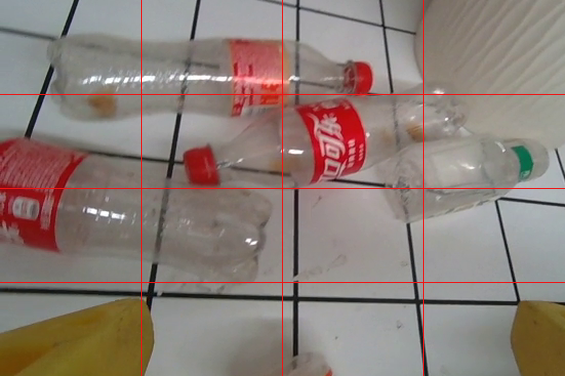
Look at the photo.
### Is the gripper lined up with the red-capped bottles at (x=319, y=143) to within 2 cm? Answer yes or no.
no

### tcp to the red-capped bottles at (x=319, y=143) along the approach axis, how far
approx. 20.1 cm

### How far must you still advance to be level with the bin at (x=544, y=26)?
approx. 25.5 cm

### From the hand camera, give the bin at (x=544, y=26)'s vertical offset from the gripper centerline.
up 3.5 cm

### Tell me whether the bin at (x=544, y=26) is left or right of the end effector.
right

